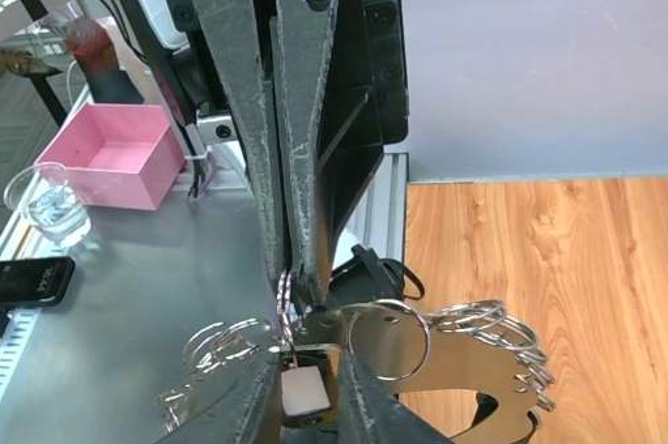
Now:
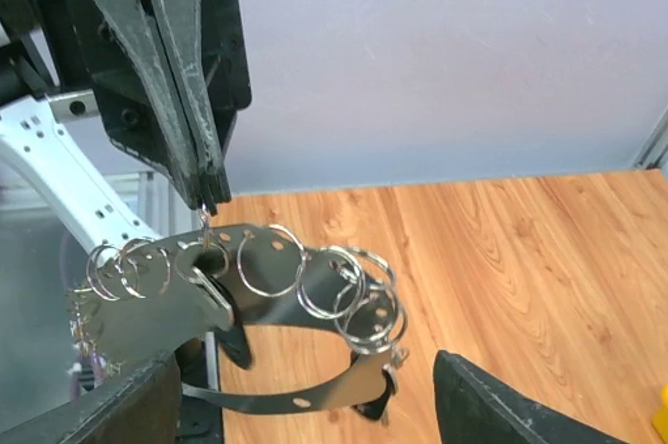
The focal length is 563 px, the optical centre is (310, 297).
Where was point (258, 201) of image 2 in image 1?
[461, 190]
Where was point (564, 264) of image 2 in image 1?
out of view
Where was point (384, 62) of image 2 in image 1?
[630, 31]
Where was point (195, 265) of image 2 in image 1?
moved
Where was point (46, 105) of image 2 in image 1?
hidden
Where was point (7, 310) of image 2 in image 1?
[213, 285]
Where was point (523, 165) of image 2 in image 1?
out of view
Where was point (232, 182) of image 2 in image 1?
[436, 167]
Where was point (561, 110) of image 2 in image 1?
out of view
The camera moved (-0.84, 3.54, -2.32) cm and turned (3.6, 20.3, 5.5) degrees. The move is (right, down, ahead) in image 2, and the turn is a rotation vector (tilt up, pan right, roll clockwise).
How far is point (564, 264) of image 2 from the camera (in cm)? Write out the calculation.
In image 1: out of view, so can't triangulate
Estimated depth ~ 74.7 cm
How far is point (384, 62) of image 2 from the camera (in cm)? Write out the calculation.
In image 1: (630, 31)
Lens distortion: small
Corrected for the turn = (630, 31) rotated by (-3.6, -20.3, -5.5) degrees = (377, 83)
Disparity in y = 83 - 62 = 21 px
Pixels from centre = 83 - 297 = -214 px
Depth = (focal length * move down - pixels from centre * move ahead) / disparity = (563 * 3.54 - (-214) * (-2.32)) / 21 = (1993.02 - 496.48) / 21 = 1496.54 / 21 = 71.3 cm
